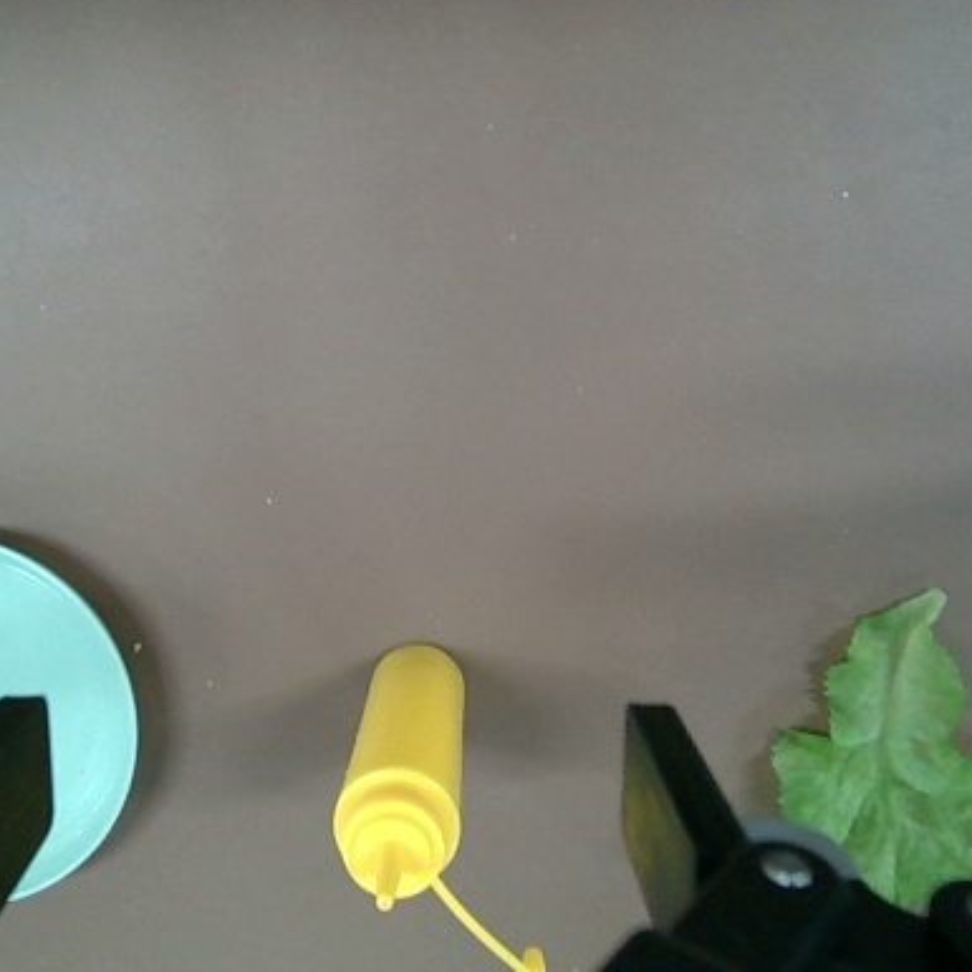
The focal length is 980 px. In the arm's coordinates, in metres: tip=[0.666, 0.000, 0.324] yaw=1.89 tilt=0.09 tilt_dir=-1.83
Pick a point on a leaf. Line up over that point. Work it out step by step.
Leaf: at (917, 809)
Spot straight below the gripper: (432, 446)
Error right in the picture: about 0.239 m
Error up in the picture: about -0.180 m
Picture right, in the arm's axes = (cos(yaw), sin(yaw)) = (cos(1.89), sin(1.89)) = (-0.314, 0.949)
Picture up, in the arm's axes = (-sin(yaw), cos(yaw)) = (-0.949, -0.314)
Move = error right * picture right + error up * picture up = 0.239 * (-0.314, 0.949) + (-0.180) * (-0.949, -0.314) = (0.096, 0.283) m
Target = tip + move = (0.666, 0.000) + (0.096, 0.283) = (0.762, 0.283) m
Distance to move = sqrt(0.096^2 + 0.283^2) = 0.299 m
Already lined up (within 0.02 m)? 0.299 >= 0.02, so no
